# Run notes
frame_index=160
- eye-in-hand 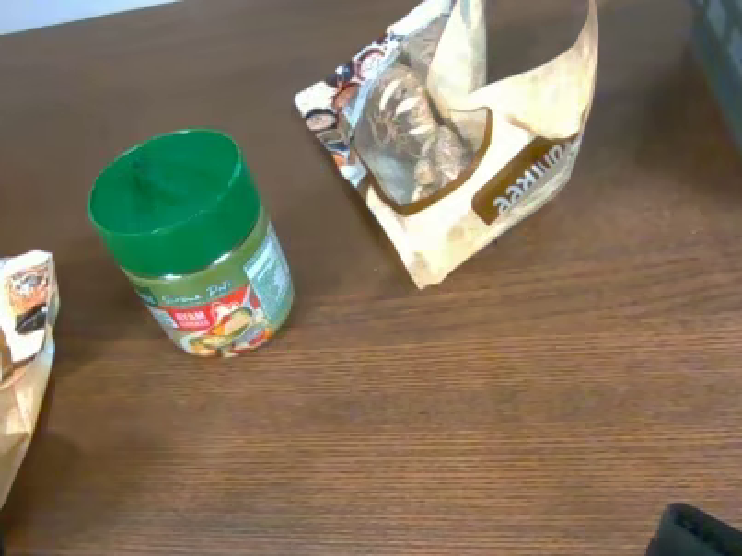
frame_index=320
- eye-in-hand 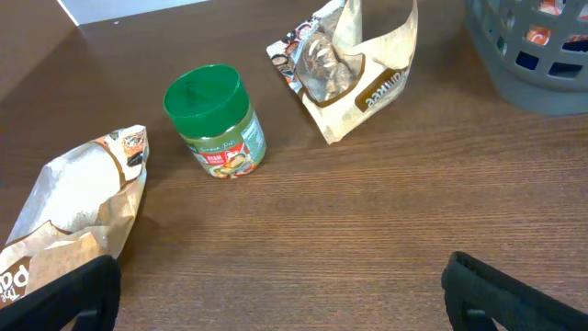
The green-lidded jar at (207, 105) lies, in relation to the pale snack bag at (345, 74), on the left side of it in the image.
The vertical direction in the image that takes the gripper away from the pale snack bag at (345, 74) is down.
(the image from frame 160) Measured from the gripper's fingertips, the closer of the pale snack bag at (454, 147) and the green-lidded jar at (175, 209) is the green-lidded jar.
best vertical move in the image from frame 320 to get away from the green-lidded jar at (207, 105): down
